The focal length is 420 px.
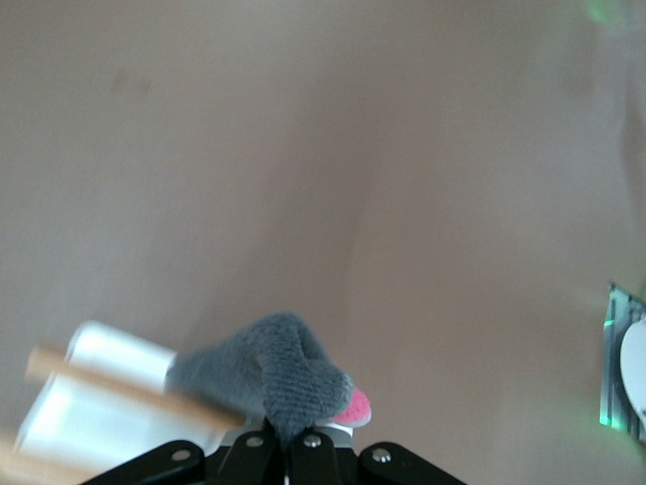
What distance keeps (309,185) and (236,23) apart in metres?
0.194

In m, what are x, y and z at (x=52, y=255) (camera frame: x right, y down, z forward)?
(-0.206, 0.010, 0.311)

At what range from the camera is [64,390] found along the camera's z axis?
0.289 m

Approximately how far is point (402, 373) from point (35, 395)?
0.305 metres

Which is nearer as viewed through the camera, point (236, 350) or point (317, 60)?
point (236, 350)

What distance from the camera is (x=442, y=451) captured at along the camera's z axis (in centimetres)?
39.9

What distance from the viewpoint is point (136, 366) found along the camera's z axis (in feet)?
1.024

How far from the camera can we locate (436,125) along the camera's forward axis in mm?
528

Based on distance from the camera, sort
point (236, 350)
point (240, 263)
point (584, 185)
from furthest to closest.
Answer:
1. point (584, 185)
2. point (240, 263)
3. point (236, 350)

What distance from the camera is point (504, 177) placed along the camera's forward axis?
55.3cm

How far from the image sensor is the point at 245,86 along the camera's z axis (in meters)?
0.427

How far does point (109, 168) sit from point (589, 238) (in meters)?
0.613

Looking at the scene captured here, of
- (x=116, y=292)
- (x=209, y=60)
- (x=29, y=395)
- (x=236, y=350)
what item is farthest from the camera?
(x=209, y=60)

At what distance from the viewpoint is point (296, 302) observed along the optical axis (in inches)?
15.04

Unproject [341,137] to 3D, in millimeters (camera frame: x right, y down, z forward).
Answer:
(21, -115, 460)

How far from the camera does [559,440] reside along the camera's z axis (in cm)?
46.4

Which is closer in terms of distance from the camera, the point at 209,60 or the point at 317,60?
the point at 209,60

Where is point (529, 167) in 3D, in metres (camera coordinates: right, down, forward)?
(0.288, -0.104, 0.581)

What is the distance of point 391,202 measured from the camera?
46.2 cm

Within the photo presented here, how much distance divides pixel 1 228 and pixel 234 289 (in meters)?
0.179

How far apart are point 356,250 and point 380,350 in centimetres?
10.1

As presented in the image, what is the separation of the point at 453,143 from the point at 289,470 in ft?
1.636

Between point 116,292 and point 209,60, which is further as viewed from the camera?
point 209,60
